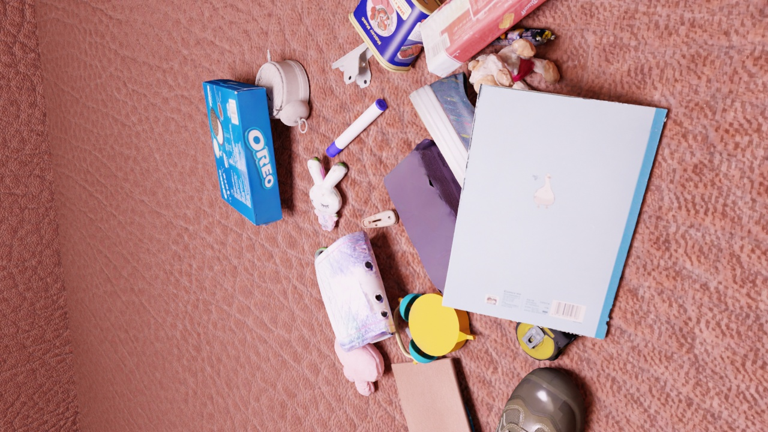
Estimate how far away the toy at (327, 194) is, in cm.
90.6
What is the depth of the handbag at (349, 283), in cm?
83.0
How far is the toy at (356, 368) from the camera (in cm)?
90.0
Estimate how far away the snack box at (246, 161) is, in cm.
100.5
